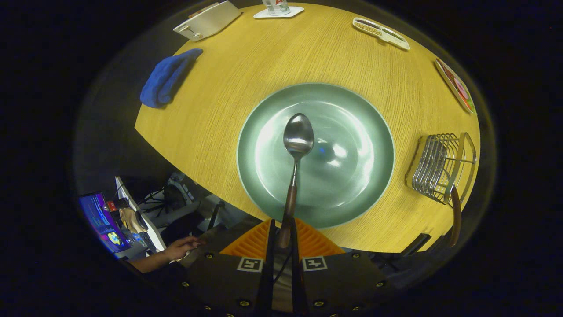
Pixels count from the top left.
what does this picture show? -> it's a fisheye view of a gripper and a spoon over a green dish on a wooden table, with several other items around the edge.
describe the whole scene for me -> a gripper with orange pads is reaching over a light wooden table, with a metal spoon above a shiny pale green dish. around the table's edge are a folded blue item, a metal wire rack and a few other things. a person's hand and a lit screen show in the dark area at the lower left.
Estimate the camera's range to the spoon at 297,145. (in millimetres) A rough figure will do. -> 179 mm
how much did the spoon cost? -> i can't tell what the spoon cost from a photo.
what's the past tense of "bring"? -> the past tense of "bring" is "brought".
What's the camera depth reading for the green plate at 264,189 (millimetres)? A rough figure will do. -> 199 mm
